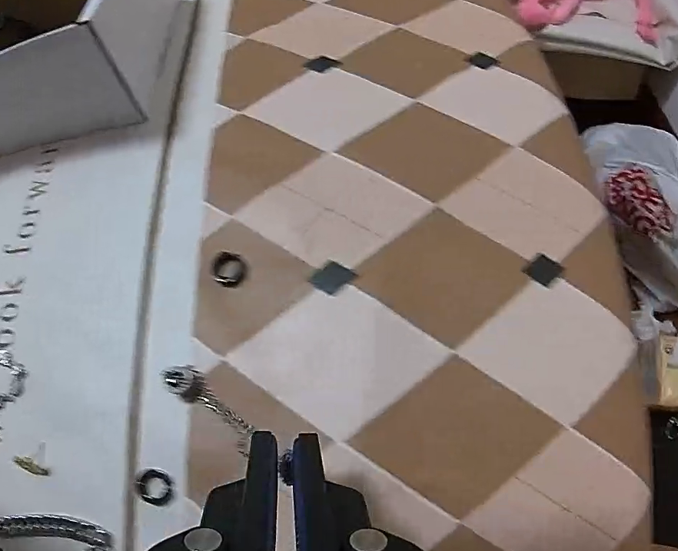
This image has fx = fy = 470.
**Question:** How much larger is the depth of the surface at <161, 141> than that of the surface at <48, 65>, in inches?
**Answer:** Approx. 1.7in

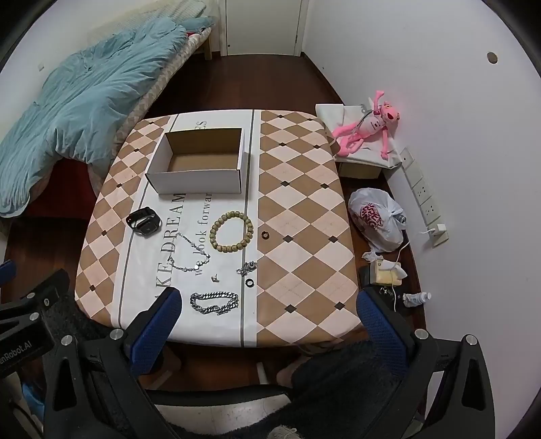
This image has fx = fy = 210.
**Question:** How much larger is the depth of the surface at <290, 393> than that of the surface at <145, 338>, in inches?
**Answer:** Approx. 8.6in

